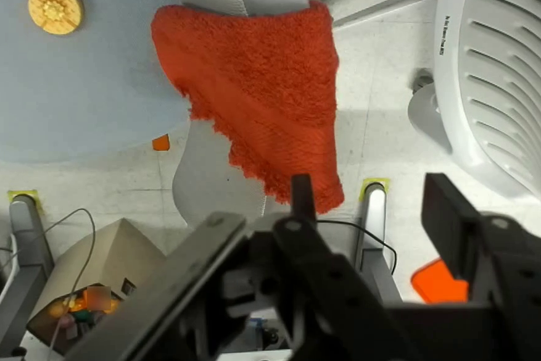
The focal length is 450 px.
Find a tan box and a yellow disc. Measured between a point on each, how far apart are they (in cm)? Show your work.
Tan box: at (126, 255), depth ≈ 131.6 cm
Yellow disc: at (55, 2), depth ≈ 65.1 cm
Offset in the image plane ≈ 53.1 cm
Depth offset = 131.6 - 65.1 = 66.5 cm
Straight-line distance = √(offset in the image plane² + depth offset²) = √(53.1² + 66.5²) = 85.1 cm
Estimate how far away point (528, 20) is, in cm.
50.4
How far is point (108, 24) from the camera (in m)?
0.694
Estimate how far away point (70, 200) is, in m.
1.353
